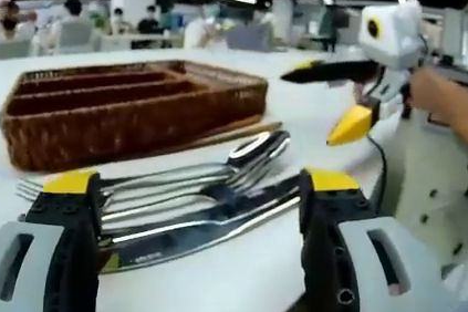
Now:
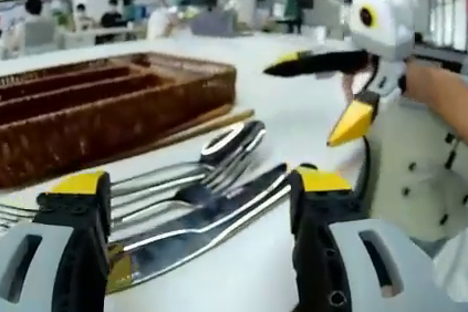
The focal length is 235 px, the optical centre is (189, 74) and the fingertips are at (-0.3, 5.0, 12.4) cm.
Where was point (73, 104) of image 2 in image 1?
[113, 101]
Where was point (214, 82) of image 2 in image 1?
[246, 93]
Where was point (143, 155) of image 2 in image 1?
[174, 154]
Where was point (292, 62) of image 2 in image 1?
[305, 70]
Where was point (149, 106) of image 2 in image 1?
[184, 110]
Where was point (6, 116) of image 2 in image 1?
[47, 106]
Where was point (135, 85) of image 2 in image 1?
[169, 90]
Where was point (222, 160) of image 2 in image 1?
[247, 164]
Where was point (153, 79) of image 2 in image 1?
[188, 85]
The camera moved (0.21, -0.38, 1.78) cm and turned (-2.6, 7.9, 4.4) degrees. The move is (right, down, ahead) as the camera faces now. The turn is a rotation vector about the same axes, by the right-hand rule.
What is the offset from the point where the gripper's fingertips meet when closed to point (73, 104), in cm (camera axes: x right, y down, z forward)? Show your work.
Match in image 1: (113, 101)
Lens distortion: too large to triangulate
Depth by eye ≈ 26.0 cm
Right of the camera ≈ -14.2 cm
Down from the camera ≈ 3.6 cm
From the fingertips = (right, down, depth) − fingertips = (-14.2, 3.6, 26.0) − (-0.3, 5.0, 12.4) = (-13.9, -1.4, 13.6) cm
Between the fingers? no
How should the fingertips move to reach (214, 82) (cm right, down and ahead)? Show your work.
Match in image 1: (246, 93)
Lens distortion: small
With the camera's turn undone = (246, 93) rotated by (2.6, -7.9, -4.4) degrees = (213, 79)
Shift in y = 79 − 82 = -3 px, too small to triangulate
Depth by eye ≈ 29.6 cm
Right of the camera = (x − centre x) × depth ÷ focal length = (214 − 189) × 29.6 ÷ 235 = 3.1 cm
Down from the camera = (y − centre y) × depth ÷ focal length = (82 − 74) × 29.6 ÷ 235 = 1.0 cm
From the fingertips = (right, down, depth) − fingertips = (3.1, 1.0, 29.6) − (-0.3, 5.0, 12.4) = (3.4, -4.0, 17.2) cm
Between the fingers? no
